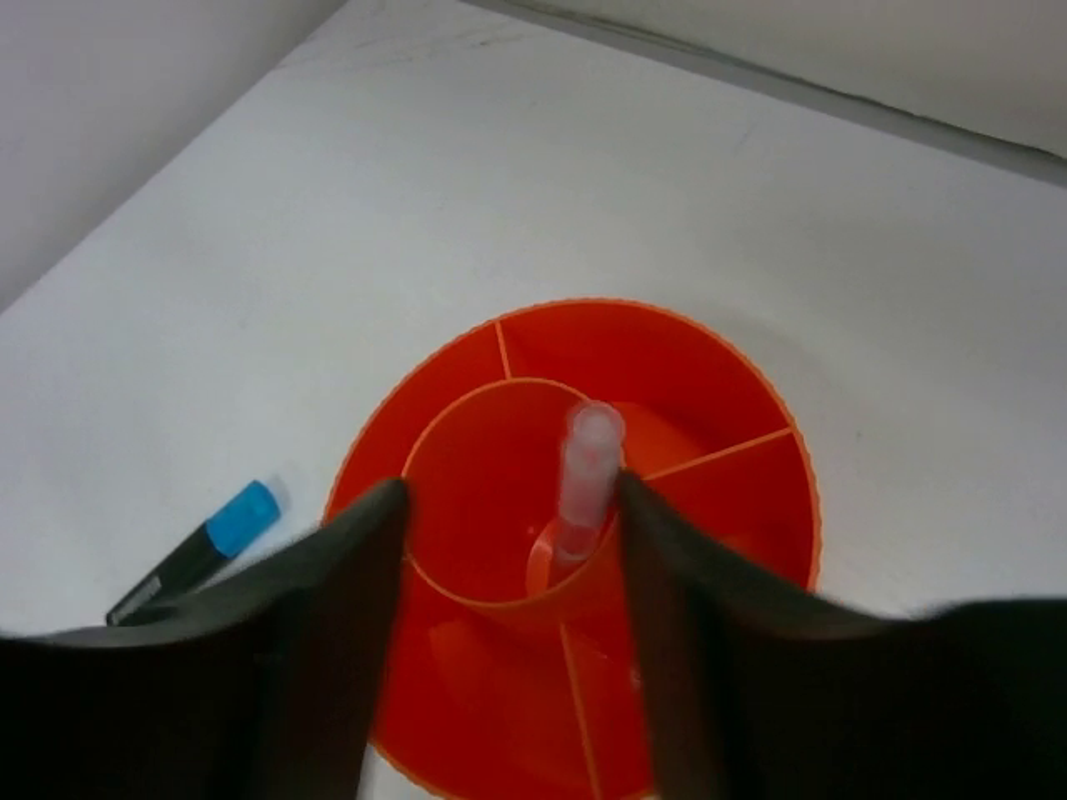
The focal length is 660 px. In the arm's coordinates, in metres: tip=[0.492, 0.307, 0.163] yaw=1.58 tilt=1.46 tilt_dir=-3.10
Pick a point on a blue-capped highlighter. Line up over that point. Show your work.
Blue-capped highlighter: pixel (235, 525)
Where the gripper would land: (633, 632)
Error right in the picture ~ -0.193 m
Error up in the picture ~ 0.067 m
Picture right, in the arm's axes = (cos(yaw), sin(yaw)) = (cos(1.58), sin(1.58)) = (-0.009, 1.000)
Picture up, in the arm's axes = (-sin(yaw), cos(yaw)) = (-1.000, -0.009)
Move = error right * picture right + error up * picture up = -0.193 * (-0.009, 1.000) + 0.067 * (-1.000, -0.009) = (-0.065, -0.194) m
Target = tip + move = (0.492, 0.307) + (-0.065, -0.194) = (0.427, 0.113) m
Distance to move = sqrt((-0.065)**2 + (-0.194)**2) = 0.205 m
Lined up before the move (within 0.02 m)? 0.205 >= 0.02, so no
